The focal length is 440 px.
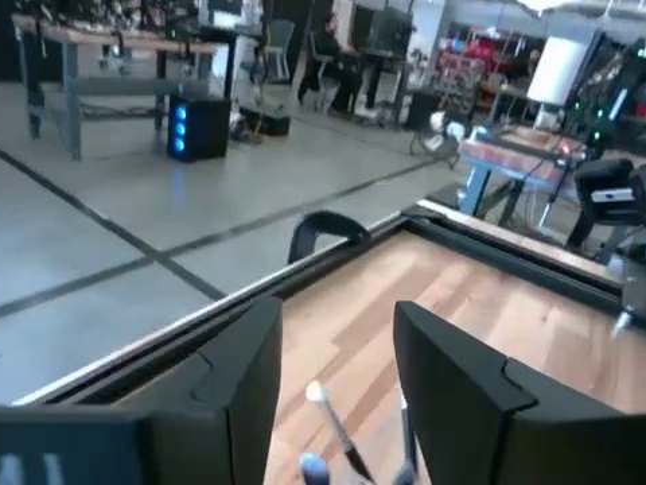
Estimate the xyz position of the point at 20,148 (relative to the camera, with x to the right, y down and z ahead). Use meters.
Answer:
(-2.205, -0.682, 3.079)

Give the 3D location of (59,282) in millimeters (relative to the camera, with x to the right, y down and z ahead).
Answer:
(-1120, 169, 1802)

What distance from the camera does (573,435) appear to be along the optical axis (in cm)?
4.9

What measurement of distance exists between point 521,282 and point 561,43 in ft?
5.76

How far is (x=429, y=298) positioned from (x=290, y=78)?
4.72 m

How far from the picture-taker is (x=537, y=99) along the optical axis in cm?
201.0

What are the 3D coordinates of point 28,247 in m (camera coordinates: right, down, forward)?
(-1.386, 0.022, 1.989)

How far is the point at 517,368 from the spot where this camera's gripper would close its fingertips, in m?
0.05

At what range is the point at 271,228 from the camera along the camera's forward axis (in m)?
2.66

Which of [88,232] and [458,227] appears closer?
[458,227]

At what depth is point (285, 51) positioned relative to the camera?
15.169ft

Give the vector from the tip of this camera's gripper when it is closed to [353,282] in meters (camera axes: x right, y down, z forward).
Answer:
(0.030, 0.027, 0.415)

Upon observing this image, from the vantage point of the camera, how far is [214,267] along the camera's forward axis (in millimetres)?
2153

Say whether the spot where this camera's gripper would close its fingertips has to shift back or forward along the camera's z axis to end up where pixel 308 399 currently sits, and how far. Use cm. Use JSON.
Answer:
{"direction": "forward", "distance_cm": 23.4}

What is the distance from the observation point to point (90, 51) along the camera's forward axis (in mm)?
3143

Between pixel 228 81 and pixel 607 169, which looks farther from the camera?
pixel 228 81

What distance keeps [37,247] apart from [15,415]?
2376mm

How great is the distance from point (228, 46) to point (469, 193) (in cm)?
280.1

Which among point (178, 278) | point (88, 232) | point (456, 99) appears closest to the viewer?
point (178, 278)

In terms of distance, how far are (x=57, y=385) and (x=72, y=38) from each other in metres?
2.99

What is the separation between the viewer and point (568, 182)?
1.48 metres

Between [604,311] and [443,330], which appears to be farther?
[604,311]

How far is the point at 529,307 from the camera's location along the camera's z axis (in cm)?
54.5

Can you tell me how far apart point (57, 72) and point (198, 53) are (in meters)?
1.09

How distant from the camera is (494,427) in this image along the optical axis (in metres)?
0.06

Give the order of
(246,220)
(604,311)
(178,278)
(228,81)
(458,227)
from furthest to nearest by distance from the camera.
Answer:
(228,81) > (246,220) > (178,278) > (458,227) > (604,311)

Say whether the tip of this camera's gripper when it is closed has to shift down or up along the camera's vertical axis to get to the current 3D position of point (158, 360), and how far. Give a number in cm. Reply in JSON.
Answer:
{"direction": "down", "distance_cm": 7.2}
